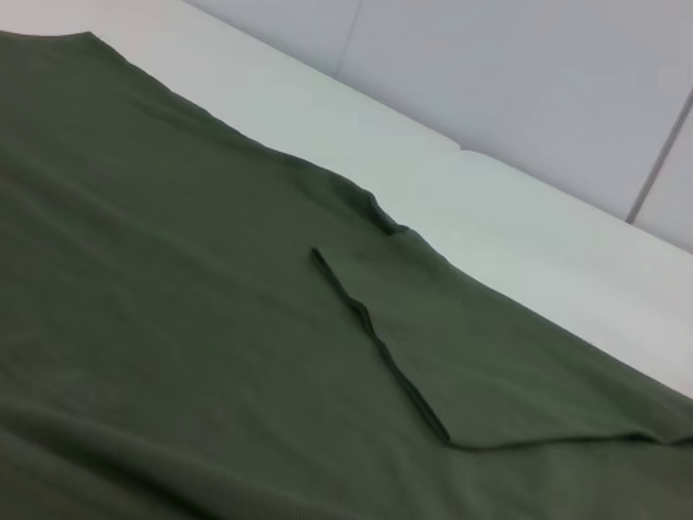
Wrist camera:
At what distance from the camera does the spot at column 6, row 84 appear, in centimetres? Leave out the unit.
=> 62.6
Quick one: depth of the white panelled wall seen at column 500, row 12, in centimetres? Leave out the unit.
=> 93.1
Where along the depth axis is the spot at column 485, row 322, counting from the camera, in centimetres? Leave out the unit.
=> 52.8
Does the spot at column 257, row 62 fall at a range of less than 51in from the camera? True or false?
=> true
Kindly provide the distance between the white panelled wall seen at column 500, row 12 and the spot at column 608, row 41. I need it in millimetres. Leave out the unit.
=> 119
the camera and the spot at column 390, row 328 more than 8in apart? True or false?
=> true
